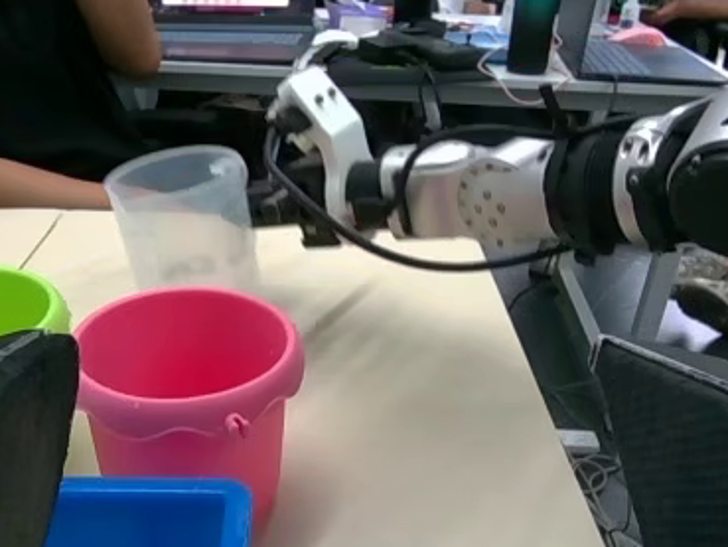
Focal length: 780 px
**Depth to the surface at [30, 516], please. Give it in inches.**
3.1 in

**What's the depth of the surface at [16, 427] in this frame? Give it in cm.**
7.5 cm

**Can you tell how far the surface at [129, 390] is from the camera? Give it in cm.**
39.2 cm

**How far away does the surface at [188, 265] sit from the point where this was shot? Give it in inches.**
18.9 in

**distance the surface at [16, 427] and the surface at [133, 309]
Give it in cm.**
33.5 cm

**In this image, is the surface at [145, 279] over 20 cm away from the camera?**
Yes

